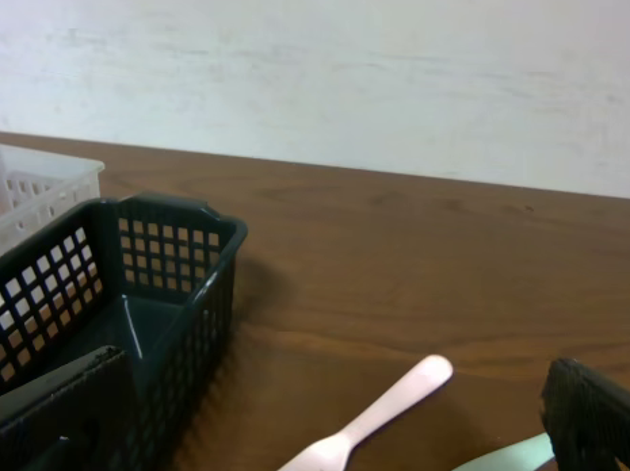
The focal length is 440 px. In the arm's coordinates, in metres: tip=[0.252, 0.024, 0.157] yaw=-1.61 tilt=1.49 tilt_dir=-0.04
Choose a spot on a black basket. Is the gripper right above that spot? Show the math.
Black basket: pixel (163, 211)
Where the gripper would land: below the image
Error right in the image ~ -0.122 m
Error up in the image ~ 0.209 m
Image right, in the arm's axes = (cos(yaw), sin(yaw)) = (cos(-1.61), sin(-1.61)) = (-0.039, -0.999)
Image up, in the arm's axes = (-sin(yaw), cos(yaw)) = (0.999, -0.039)
Move = error right * image right + error up * image up = -0.122 * (-0.039, -0.999) + 0.209 * (0.999, -0.039) = (0.214, 0.114) m
Target = tip + move = (0.252, 0.024) + (0.214, 0.114) = (0.466, 0.138) m
Distance to move = sqrt(0.214**2 + 0.114**2) = 0.242 m
Lined up (within 0.02 m)? 0.242 >= 0.02, so no
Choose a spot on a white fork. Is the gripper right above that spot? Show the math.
White fork: pixel (378, 412)
Where the gripper would land: below the image
Error right in the image ~ 0.030 m
Error up in the image ~ 0.122 m
Image right, in the arm's axes = (cos(yaw), sin(yaw)) = (cos(-1.61), sin(-1.61)) = (-0.039, -0.999)
Image up, in the arm's axes = (-sin(yaw), cos(yaw)) = (0.999, -0.039)
Move = error right * image right + error up * image up = 0.030 * (-0.039, -0.999) + 0.122 * (0.999, -0.039) = (0.121, -0.035) m
Target = tip + move = (0.252, 0.024) + (0.121, -0.035) = (0.373, -0.011) m
Distance to move = sqrt(0.121**2 + (-0.035)**2) = 0.126 m
Lined up (within 0.02 m)? 0.126 >= 0.02, so no
